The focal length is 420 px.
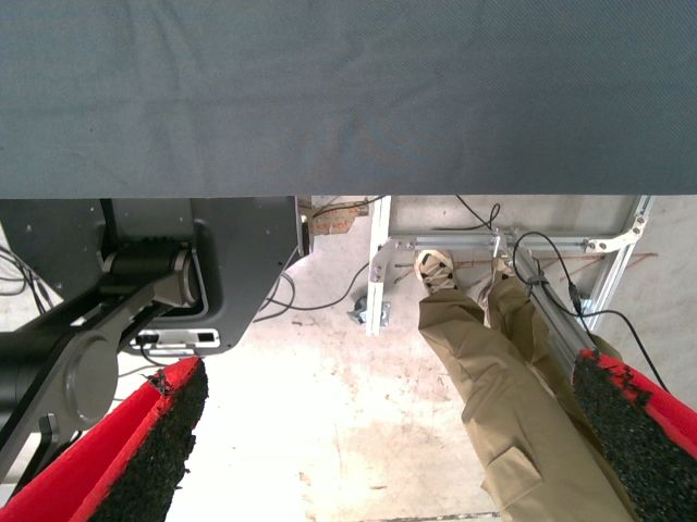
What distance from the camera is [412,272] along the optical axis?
1417mm

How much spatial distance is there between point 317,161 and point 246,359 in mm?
1488

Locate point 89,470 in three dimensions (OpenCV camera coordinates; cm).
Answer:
(-4.1, 3.3, 6.4)

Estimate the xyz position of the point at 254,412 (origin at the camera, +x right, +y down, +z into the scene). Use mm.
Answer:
(-423, 662, 1750)

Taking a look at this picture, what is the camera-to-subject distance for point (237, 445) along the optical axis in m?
1.85

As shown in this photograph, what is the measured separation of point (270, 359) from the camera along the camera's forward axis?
160.2cm

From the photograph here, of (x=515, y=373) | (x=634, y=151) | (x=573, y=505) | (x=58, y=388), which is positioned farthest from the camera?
(x=515, y=373)

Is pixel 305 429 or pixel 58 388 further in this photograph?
pixel 305 429

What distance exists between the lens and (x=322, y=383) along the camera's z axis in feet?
5.50

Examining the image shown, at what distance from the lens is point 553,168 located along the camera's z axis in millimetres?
247

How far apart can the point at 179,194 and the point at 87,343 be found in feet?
1.35

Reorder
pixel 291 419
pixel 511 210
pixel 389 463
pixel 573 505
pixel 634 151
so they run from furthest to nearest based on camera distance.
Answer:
pixel 389 463, pixel 291 419, pixel 511 210, pixel 573 505, pixel 634 151

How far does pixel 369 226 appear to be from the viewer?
1.32 meters

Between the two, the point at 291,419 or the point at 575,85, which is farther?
the point at 291,419

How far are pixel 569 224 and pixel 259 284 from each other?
93.5 centimetres

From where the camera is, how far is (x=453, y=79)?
0.719 feet

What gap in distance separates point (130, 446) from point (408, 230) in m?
1.24

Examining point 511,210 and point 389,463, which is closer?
point 511,210

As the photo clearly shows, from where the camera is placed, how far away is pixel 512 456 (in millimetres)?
724

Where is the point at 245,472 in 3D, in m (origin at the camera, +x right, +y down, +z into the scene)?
(-0.515, 1.023, 1.953)

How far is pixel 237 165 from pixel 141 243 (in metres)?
0.84

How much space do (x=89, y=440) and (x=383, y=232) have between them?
1.13 metres

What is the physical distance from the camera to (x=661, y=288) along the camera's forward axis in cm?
150.9
